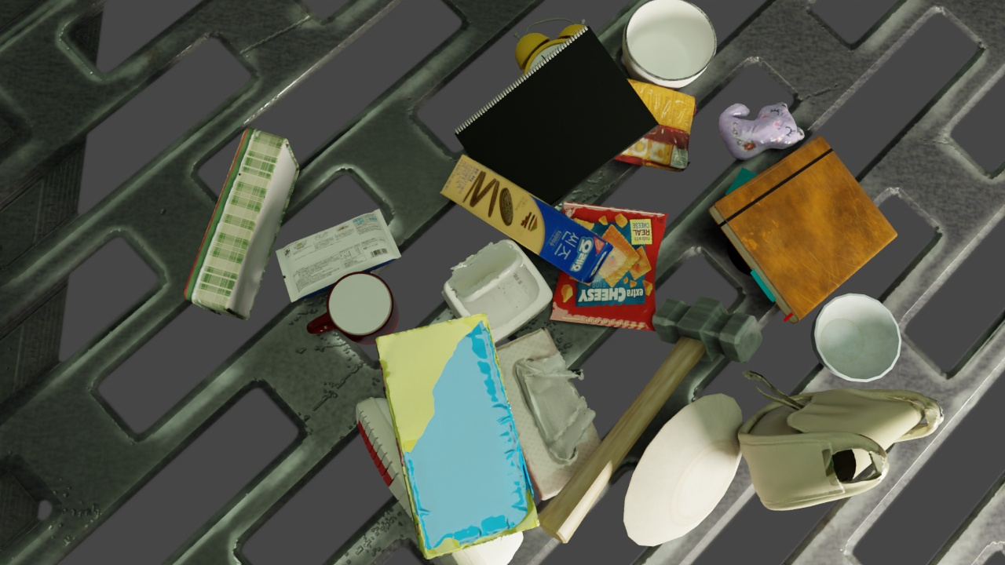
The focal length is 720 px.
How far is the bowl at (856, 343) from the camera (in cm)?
87.8
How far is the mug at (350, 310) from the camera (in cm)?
82.4
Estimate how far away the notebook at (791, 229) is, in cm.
86.9
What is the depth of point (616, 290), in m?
0.856
